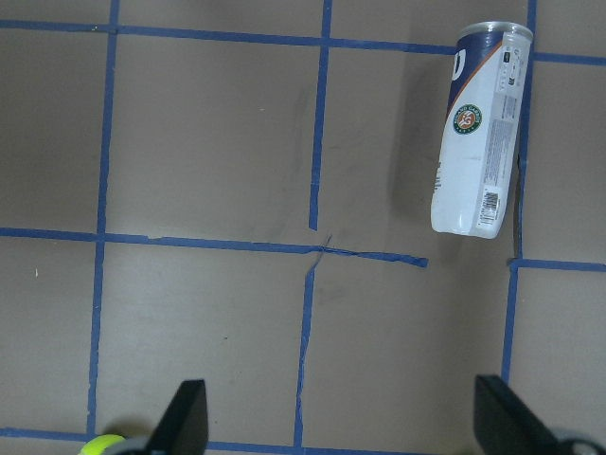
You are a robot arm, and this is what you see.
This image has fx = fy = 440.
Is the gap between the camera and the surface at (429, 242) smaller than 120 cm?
yes

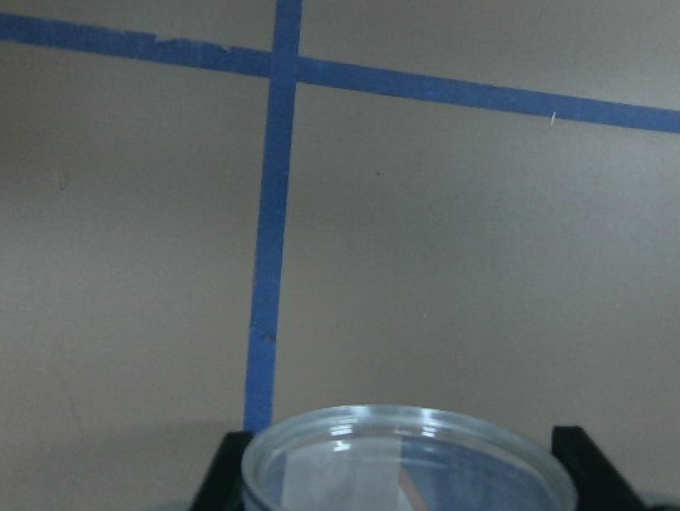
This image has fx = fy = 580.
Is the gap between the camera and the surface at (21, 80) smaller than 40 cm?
yes

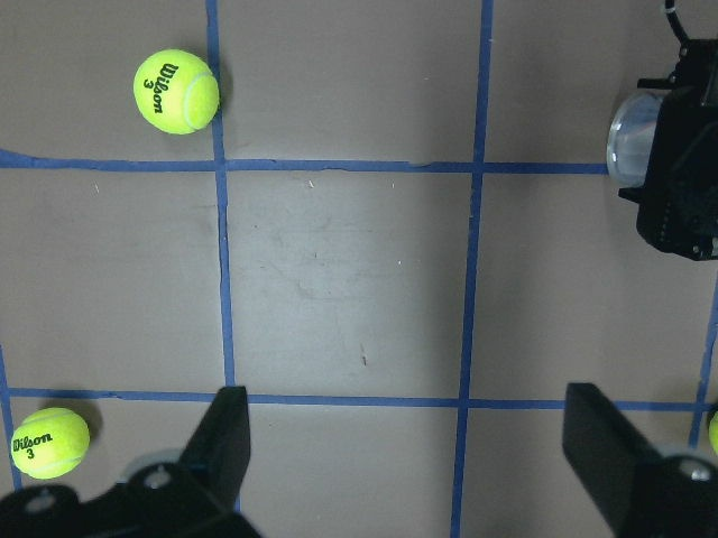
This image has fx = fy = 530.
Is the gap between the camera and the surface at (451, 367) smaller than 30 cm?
no

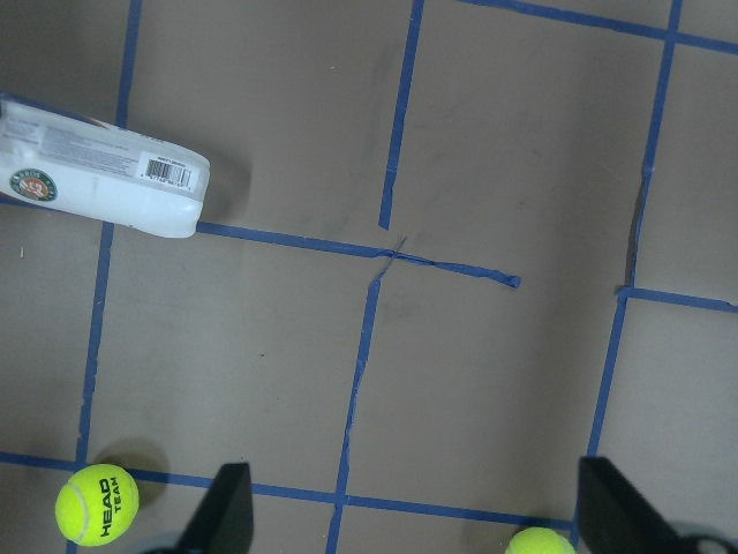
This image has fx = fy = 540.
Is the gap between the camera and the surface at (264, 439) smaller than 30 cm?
no

